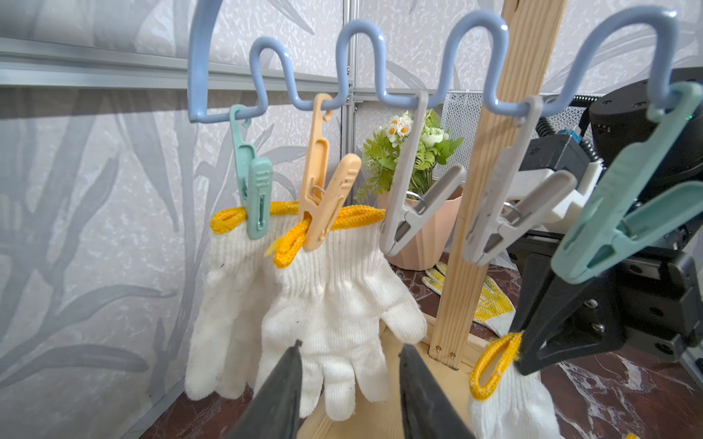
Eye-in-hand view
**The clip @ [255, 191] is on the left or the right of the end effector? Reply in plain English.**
Relative to the gripper, the clip @ [255, 191] is on the left.

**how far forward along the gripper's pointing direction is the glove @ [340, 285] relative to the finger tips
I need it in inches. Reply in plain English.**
The approach depth from the fingertips to the glove @ [340, 285] is about 3.0 inches.

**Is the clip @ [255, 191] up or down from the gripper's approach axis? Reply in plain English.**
In the end effector's frame, the vertical direction toward the clip @ [255, 191] is up.

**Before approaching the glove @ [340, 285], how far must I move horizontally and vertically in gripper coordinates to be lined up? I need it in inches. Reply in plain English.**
The sideways and vertical offset from the gripper's axis to the glove @ [340, 285] is 0.3 inches left and 1.3 inches down.

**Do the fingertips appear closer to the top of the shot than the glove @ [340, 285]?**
No.

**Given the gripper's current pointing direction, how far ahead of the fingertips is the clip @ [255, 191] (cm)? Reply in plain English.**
Depth-wise, along the approach, the clip @ [255, 191] lies in front of the fingers by 6.2 centimetres.

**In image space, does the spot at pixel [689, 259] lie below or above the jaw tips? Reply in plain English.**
The spot at pixel [689, 259] appears above the jaw tips in the image.

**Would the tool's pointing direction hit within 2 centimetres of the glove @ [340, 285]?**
no

